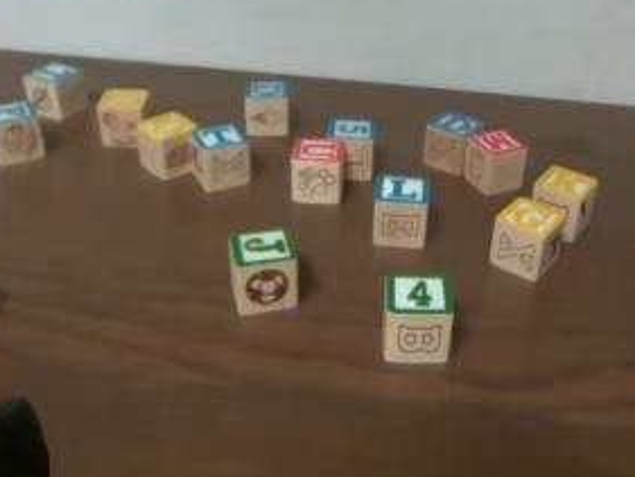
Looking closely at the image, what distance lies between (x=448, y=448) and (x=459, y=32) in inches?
14.89

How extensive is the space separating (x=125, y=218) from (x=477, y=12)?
0.317 m

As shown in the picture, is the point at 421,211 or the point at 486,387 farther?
the point at 421,211

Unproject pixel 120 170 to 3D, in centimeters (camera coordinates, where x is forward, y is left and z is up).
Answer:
(48.9, 12.5, 4.5)

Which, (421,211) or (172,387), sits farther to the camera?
(421,211)

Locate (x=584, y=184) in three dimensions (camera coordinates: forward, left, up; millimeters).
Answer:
(418, -158, 32)

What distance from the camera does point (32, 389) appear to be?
335 millimetres

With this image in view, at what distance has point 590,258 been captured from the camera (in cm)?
41.0

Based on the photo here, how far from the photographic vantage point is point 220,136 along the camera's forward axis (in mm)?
465

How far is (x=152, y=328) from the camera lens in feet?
1.202

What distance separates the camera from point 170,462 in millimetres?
303

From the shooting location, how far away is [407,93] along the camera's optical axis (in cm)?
59.5

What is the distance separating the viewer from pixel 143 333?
36.4cm

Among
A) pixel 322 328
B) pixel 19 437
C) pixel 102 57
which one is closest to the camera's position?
pixel 19 437

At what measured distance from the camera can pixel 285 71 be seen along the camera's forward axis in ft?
2.053

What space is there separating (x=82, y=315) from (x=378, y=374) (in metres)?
0.148

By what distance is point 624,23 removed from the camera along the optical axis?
548mm

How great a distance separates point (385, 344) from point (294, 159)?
14.8 cm

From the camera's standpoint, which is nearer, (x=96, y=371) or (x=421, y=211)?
(x=96, y=371)

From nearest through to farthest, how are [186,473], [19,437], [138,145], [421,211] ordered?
[19,437]
[186,473]
[421,211]
[138,145]

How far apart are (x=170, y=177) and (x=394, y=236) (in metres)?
0.155

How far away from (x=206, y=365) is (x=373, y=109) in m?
0.289

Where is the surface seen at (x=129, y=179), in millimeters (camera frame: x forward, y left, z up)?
(481, 117, 38)
